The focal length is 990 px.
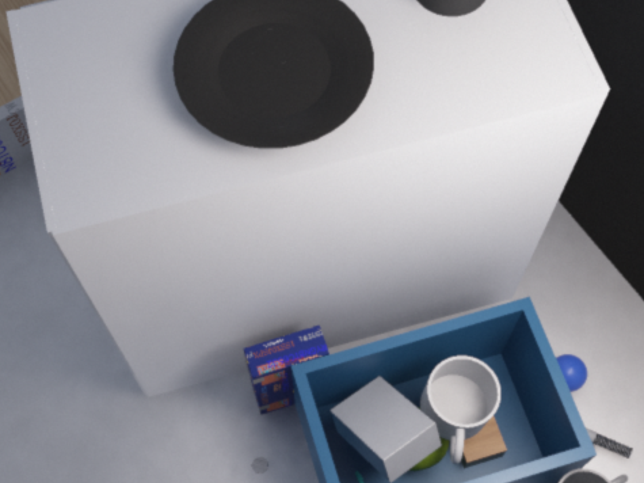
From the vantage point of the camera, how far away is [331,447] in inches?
51.16

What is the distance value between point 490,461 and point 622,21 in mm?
632

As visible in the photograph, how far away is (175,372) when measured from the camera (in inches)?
50.15

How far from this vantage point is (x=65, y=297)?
1.392 metres

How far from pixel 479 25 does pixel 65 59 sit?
39.6cm

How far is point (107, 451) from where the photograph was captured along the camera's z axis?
1.301 meters

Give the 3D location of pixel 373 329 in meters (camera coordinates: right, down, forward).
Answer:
(0.069, 0.118, 1.339)

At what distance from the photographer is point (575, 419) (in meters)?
1.144

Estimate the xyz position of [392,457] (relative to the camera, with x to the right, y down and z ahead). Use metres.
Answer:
(0.081, 0.249, 1.149)

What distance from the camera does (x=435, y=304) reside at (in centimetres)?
132.1

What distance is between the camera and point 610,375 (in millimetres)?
1342

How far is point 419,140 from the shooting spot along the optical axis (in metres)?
0.902

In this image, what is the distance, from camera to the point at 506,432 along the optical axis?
130.7 cm

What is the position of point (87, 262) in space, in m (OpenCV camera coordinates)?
(-0.221, 0.020, 0.930)
